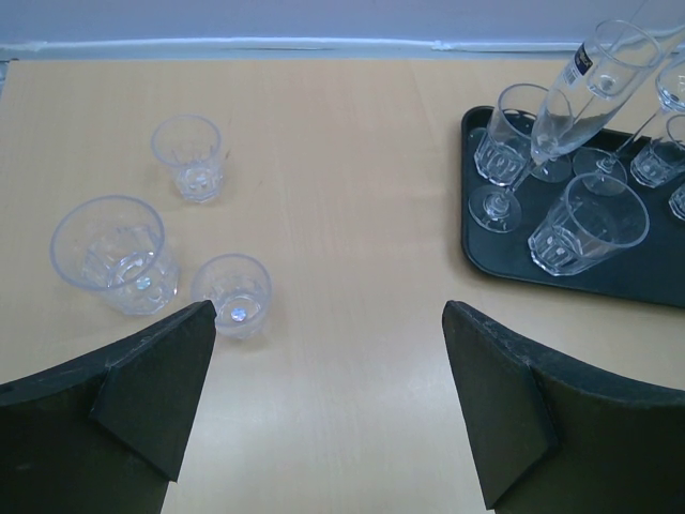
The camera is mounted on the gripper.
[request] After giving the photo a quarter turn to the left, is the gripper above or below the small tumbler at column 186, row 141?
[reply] Above
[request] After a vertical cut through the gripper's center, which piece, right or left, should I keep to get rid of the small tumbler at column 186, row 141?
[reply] Right
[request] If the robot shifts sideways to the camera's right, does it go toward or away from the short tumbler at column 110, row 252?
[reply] Away from
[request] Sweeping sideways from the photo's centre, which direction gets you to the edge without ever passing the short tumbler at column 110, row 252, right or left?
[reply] Right
